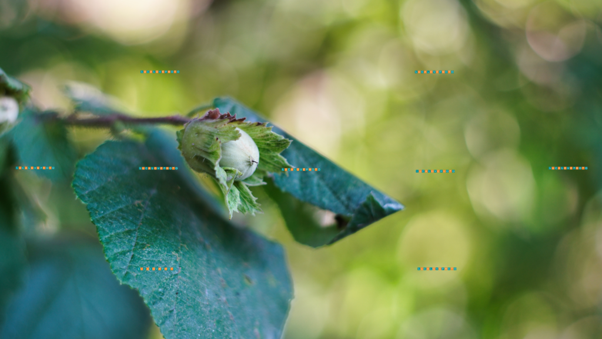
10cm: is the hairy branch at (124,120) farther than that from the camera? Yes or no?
Yes

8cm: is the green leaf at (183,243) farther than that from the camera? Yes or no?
Yes

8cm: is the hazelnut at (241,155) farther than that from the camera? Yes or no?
Yes

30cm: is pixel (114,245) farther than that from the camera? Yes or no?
No

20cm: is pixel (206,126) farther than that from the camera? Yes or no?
No

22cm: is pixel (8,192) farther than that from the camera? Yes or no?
No

